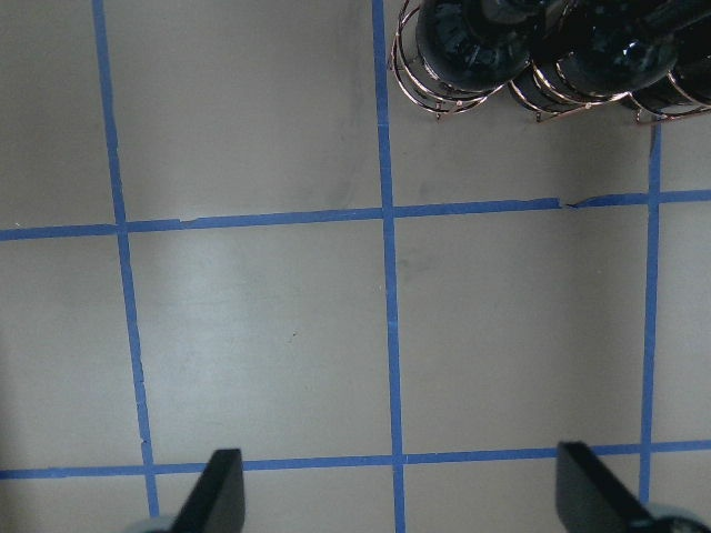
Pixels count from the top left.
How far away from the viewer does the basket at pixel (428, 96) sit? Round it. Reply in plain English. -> The camera sees the basket at pixel (428, 96) at a depth of 0.45 metres.
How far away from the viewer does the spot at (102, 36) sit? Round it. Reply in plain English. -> The camera sees the spot at (102, 36) at a depth of 0.45 metres.
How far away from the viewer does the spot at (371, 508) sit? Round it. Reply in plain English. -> The camera sees the spot at (371, 508) at a depth of 0.51 metres.
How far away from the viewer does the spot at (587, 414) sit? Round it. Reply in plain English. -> The camera sees the spot at (587, 414) at a depth of 0.49 metres.
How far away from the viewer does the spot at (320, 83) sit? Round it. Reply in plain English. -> The camera sees the spot at (320, 83) at a depth of 0.45 metres.
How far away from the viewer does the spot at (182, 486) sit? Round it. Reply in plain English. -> The camera sees the spot at (182, 486) at a depth of 0.51 metres.
